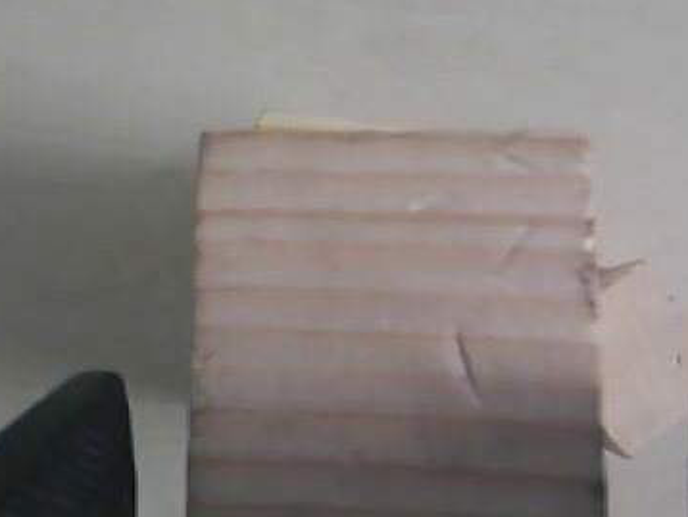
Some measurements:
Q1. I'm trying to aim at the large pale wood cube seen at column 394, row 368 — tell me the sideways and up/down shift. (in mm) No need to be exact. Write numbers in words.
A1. Left: three millimetres and up: sixteen millimetres

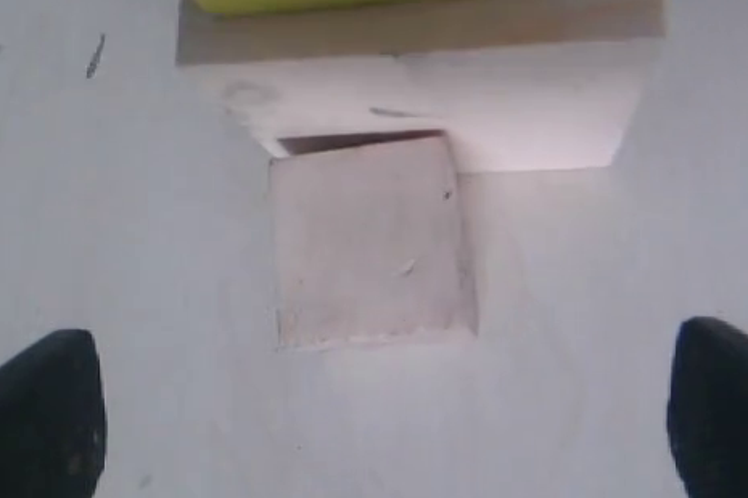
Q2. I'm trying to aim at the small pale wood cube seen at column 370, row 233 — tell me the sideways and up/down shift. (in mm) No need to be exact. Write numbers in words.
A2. Left: two millimetres and up: two millimetres

